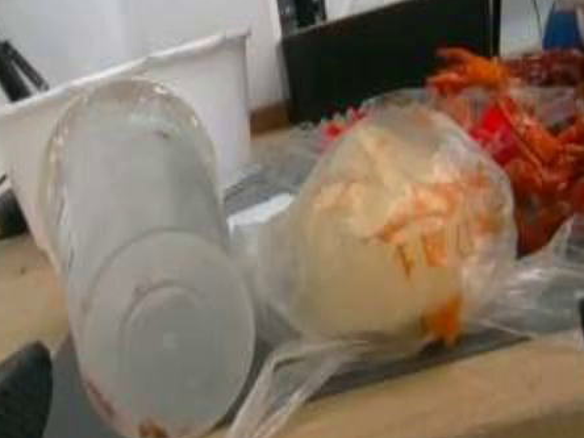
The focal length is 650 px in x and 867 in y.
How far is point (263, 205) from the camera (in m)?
0.410
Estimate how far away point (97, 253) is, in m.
0.197
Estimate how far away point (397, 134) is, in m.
0.226
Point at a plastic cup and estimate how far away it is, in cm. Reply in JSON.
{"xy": [159, 301], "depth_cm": 19.5}
